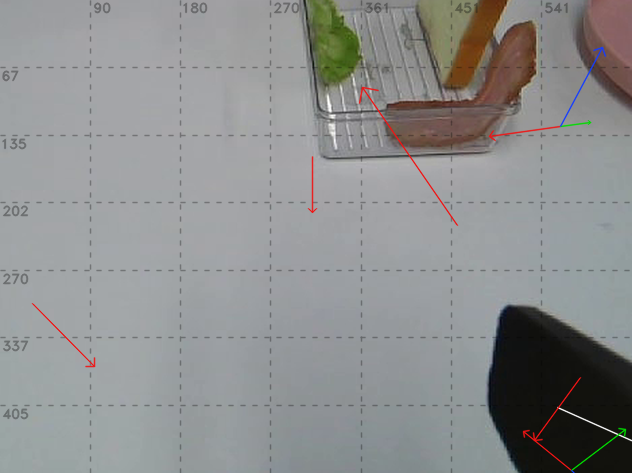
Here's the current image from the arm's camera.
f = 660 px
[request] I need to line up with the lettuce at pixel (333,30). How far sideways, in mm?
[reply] Roughly 91 mm to the right for the lettuce at pixel (333,30).
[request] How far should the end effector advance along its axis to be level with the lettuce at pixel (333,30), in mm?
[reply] 419 mm ahead.
